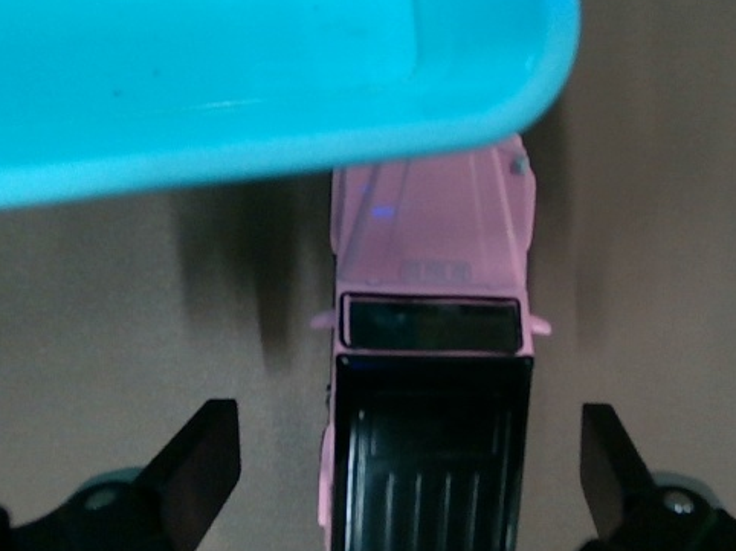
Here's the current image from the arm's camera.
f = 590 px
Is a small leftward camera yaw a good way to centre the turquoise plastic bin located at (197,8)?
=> yes
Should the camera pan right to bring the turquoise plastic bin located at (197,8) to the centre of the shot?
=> no
